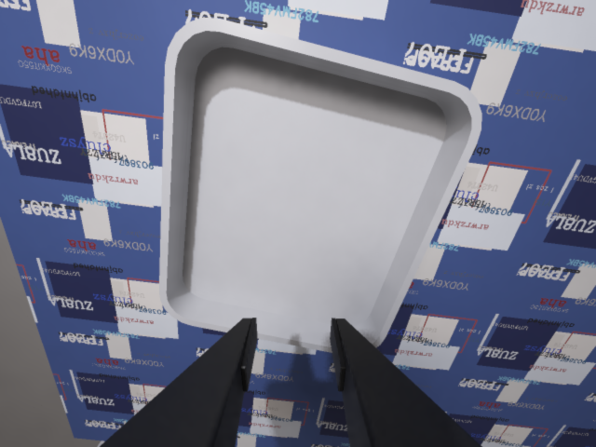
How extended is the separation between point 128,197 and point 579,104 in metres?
0.399

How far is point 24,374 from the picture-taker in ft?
4.156

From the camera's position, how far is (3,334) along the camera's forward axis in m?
1.170

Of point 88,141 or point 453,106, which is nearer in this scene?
point 453,106

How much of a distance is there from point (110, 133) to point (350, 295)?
0.277 meters

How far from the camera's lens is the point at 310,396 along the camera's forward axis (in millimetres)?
326

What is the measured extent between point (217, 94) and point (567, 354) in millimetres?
477

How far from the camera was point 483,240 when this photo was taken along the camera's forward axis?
9.42 inches

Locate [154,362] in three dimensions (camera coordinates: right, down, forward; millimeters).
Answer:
(-185, 179, 311)

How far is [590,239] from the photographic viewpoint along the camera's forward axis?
0.775 ft

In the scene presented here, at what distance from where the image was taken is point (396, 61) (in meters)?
0.188

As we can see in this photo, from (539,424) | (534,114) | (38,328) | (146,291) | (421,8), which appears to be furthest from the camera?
(539,424)

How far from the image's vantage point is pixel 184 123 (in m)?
0.192

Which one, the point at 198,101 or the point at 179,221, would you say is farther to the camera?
the point at 179,221

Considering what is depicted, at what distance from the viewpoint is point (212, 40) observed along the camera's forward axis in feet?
0.559

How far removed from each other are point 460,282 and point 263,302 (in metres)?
0.214

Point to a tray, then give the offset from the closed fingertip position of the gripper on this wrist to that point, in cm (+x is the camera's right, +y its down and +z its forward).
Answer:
(300, 182), offset (0.4, -9.1, 9.6)

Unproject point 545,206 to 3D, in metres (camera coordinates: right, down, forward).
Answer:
(0.231, -0.016, 0.226)
